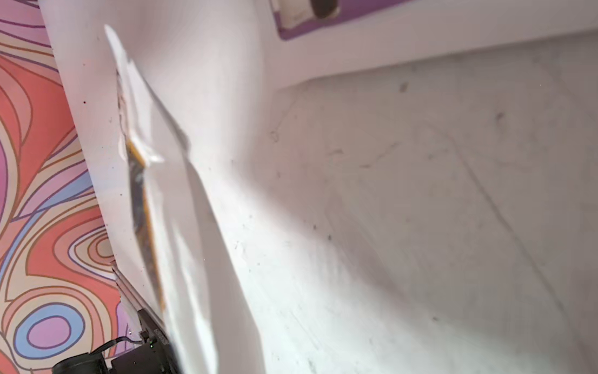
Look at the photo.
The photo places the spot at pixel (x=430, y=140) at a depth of 9.6 centimetres.
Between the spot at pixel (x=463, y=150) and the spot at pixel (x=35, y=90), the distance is 69.8 centimetres.
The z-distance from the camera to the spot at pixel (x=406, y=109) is 9.9 centimetres.
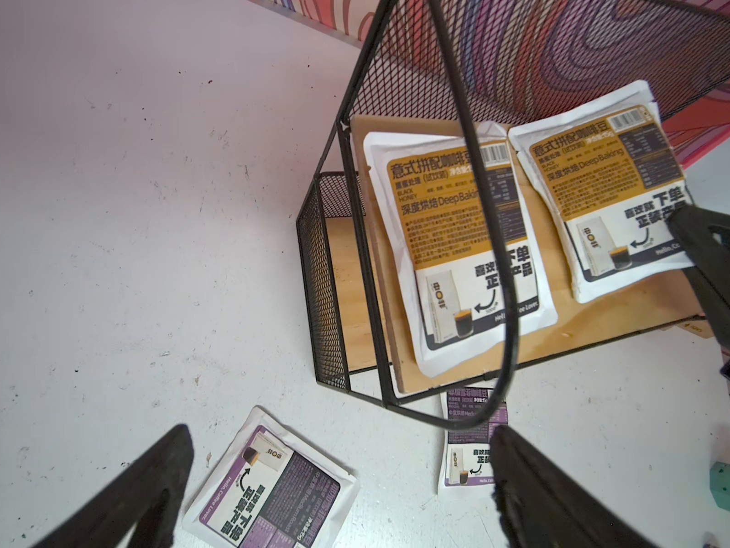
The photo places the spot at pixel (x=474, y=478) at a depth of 35.0 centimetres.
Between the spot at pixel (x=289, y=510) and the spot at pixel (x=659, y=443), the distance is 51.9 centimetres.
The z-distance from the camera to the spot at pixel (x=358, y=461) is 30.6 centimetres.
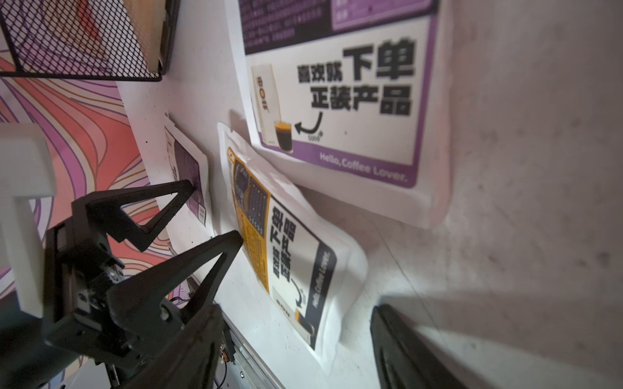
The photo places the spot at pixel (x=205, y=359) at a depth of 8.6 centimetres.
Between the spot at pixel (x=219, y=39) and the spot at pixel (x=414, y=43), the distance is 11.6 centimetres.
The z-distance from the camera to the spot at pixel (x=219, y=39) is 12.7 centimetres.
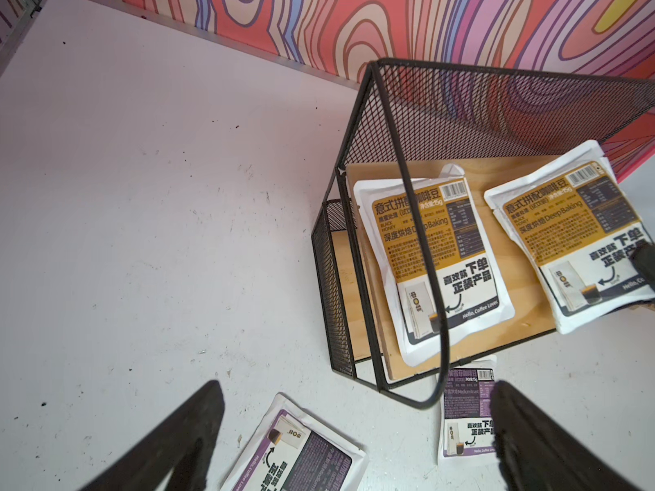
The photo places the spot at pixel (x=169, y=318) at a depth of 31.4 centimetres.
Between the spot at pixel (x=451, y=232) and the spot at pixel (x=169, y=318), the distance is 29.6 centimetres.
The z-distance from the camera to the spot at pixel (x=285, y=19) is 40.1 centimetres.
